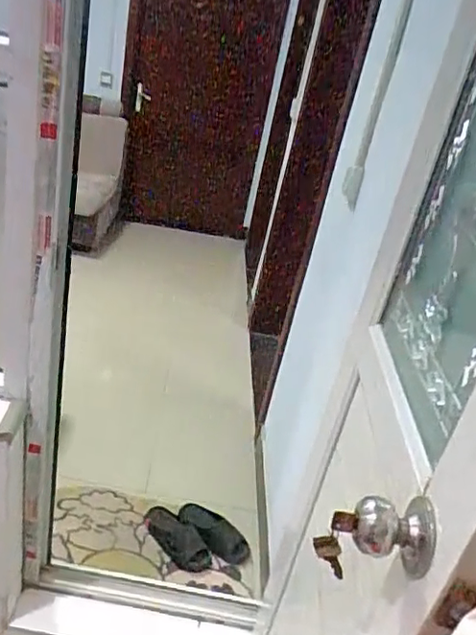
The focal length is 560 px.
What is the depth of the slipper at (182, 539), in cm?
178.0
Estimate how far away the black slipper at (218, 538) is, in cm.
179.7
